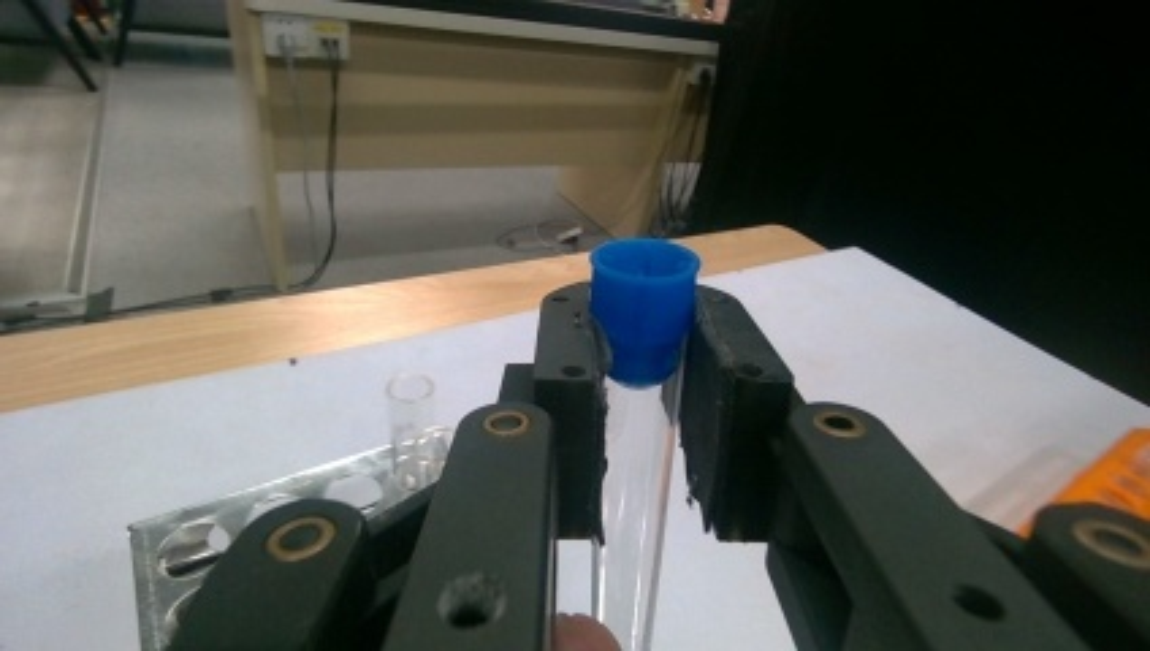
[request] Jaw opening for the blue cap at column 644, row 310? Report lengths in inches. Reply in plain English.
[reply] In reality, the blue cap at column 644, row 310 is 0.7 inches wide.
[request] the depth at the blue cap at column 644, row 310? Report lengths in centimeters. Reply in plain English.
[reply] Seen from the camera, the blue cap at column 644, row 310 lies at a depth of 9.5 centimeters.
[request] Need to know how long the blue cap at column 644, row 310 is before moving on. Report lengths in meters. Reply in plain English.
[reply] At full length, the blue cap at column 644, row 310 measures close to 0.026 meters.
